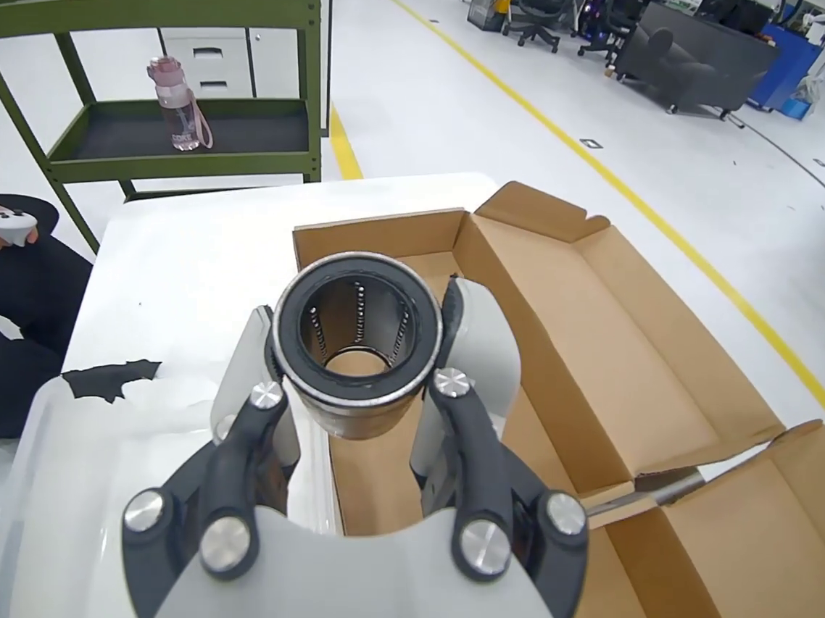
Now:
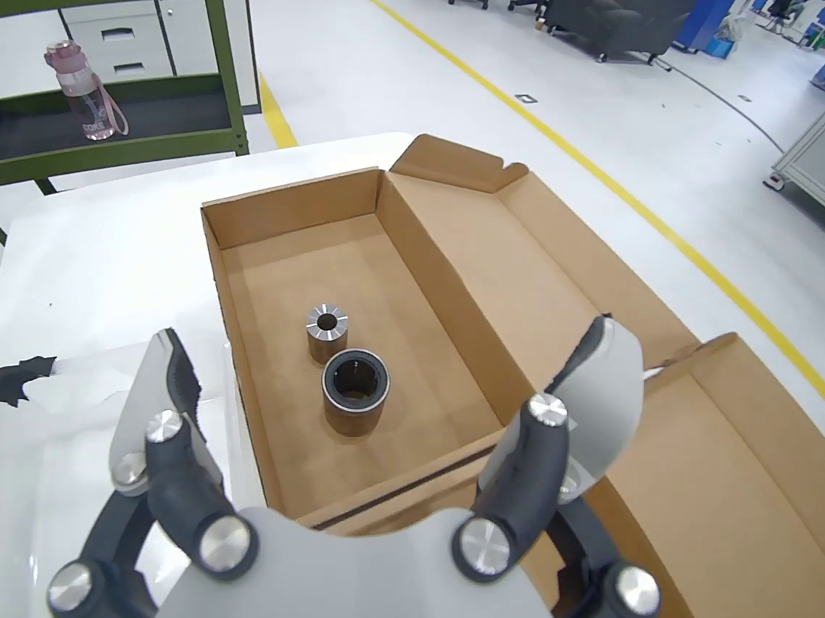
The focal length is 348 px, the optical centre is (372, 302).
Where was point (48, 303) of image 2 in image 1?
[137, 302]
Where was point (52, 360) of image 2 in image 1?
[157, 364]
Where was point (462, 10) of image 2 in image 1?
[531, 52]
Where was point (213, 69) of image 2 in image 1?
[294, 94]
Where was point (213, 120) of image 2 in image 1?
[291, 142]
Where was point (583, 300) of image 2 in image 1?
[662, 365]
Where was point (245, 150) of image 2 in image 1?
[318, 174]
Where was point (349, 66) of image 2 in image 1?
[416, 99]
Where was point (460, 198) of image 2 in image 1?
[539, 245]
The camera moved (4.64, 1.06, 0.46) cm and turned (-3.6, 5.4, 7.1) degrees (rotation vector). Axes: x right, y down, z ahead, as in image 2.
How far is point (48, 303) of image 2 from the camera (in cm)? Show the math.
Match in image 1: (137, 302)
Lens distortion: too large to triangulate
Depth ≈ 36.2 cm
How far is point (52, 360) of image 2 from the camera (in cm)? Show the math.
Match in image 1: (157, 364)
Lens distortion: too large to triangulate
Depth ≈ 22.2 cm
